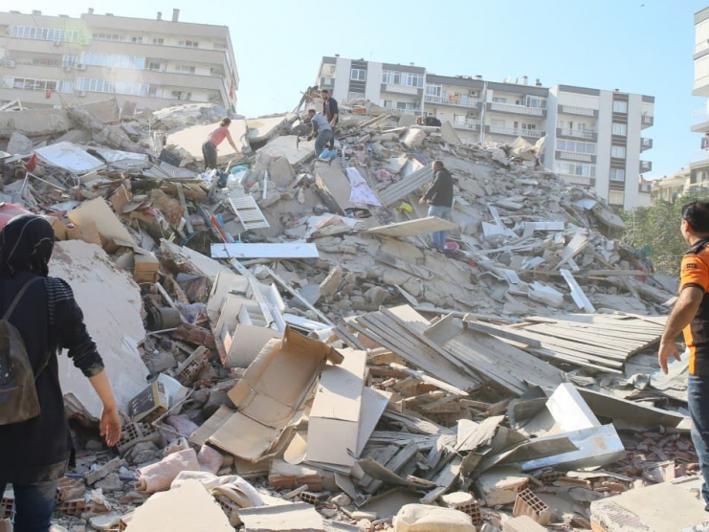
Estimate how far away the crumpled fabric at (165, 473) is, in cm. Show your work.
Opposite edges: (138, 488), (197, 458)
Actual span ≈ 37.2 cm
Span in the image = √((197 - 138)² + (488 - 458)²) = 66 px
Focal length ≈ 620 px
Distance = focal length × actual span / span in the image = 620 × 37.2 / 66 = 349.5 cm
